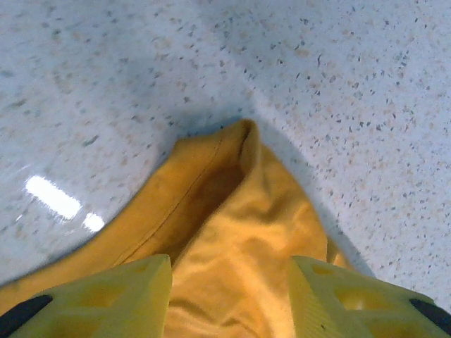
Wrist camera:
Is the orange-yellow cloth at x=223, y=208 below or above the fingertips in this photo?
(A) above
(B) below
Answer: A
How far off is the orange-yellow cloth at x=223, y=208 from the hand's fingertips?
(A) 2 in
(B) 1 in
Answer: B
